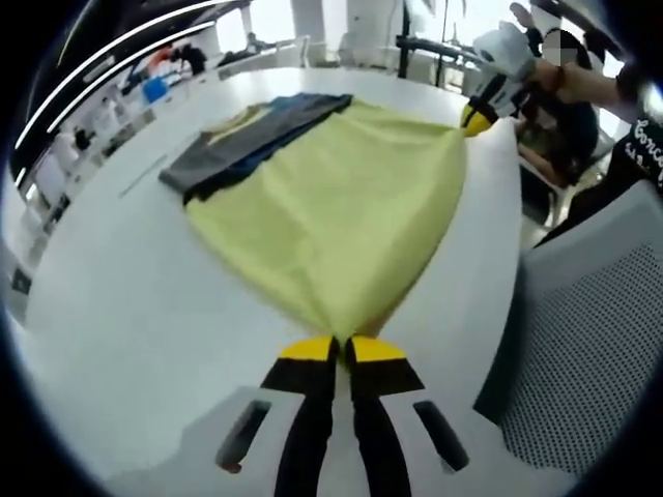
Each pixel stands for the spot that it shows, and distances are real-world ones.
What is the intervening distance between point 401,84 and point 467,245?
0.52 meters

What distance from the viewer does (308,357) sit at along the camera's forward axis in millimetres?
87

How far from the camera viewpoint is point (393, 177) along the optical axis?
20.0 centimetres

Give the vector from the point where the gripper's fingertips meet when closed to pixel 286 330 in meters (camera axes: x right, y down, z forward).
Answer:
(-0.032, 0.005, 0.007)

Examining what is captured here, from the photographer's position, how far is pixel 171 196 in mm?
222

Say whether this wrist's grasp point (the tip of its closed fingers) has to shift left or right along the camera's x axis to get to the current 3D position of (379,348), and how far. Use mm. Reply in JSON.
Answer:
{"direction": "right", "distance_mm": 21}

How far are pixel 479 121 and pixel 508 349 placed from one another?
28.9 cm

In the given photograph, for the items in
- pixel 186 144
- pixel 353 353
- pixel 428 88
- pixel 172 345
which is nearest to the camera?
pixel 353 353

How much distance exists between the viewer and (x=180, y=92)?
1294mm

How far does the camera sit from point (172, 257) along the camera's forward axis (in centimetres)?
16.8

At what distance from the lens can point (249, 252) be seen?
0.16 m

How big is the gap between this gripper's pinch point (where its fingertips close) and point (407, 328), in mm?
47

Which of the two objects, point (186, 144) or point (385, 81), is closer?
point (186, 144)

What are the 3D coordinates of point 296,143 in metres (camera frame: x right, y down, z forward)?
(-0.053, -0.125, 0.247)

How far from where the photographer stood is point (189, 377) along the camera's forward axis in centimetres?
10.8

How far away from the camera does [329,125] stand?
270mm

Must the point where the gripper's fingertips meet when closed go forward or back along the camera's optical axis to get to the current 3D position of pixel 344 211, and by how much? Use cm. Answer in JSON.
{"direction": "forward", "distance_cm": 5.3}

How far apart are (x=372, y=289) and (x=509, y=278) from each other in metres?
0.12

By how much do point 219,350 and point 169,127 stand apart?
639 mm

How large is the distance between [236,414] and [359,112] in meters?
0.36

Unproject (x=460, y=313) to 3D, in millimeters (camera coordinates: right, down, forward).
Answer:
(84, 48, 133)

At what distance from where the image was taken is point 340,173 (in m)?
0.21

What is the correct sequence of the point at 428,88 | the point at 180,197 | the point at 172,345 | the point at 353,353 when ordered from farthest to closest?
the point at 428,88, the point at 180,197, the point at 172,345, the point at 353,353

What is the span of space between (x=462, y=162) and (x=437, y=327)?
204 millimetres

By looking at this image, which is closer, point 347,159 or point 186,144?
point 347,159

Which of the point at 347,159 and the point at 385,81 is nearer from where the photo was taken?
the point at 347,159

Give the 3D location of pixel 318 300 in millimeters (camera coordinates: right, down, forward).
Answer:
(-13, 34, 129)
